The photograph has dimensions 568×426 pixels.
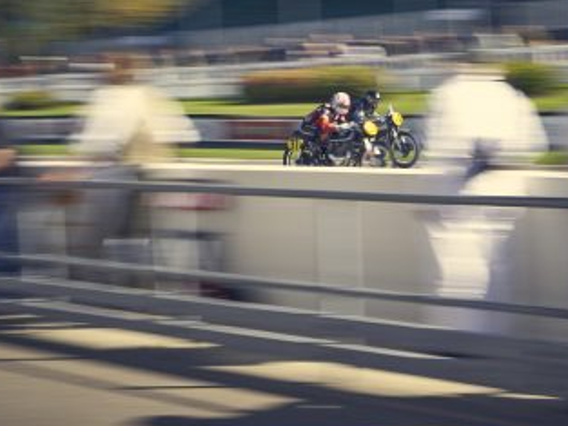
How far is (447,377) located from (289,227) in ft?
4.30

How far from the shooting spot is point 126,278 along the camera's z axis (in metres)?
6.50

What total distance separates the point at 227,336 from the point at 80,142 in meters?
1.84

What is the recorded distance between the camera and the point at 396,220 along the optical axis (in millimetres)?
5316

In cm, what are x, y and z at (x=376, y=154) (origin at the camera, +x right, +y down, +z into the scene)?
(140, -88, 1552)

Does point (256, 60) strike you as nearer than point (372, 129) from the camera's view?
No

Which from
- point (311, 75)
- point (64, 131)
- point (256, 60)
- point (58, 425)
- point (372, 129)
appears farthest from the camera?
point (256, 60)

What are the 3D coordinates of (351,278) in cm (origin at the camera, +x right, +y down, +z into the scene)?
(36, 34, 544)

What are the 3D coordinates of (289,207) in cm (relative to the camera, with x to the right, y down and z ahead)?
(3, -3, 574)

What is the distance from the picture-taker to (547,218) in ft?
15.7

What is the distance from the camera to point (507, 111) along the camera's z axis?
5422mm

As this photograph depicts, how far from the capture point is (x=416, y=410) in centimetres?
480

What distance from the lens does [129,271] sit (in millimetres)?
6412

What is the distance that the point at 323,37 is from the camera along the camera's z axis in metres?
44.7

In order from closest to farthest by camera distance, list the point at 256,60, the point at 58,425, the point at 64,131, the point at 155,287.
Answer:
the point at 58,425 → the point at 155,287 → the point at 64,131 → the point at 256,60

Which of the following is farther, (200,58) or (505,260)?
(200,58)

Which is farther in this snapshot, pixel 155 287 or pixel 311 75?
pixel 311 75

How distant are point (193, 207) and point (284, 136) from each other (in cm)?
1170

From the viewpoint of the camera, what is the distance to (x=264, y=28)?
2026 inches

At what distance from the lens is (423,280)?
5.47 m

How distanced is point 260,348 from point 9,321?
2.15 m

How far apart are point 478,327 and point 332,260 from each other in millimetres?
917

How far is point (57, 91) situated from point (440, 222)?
98.0 feet
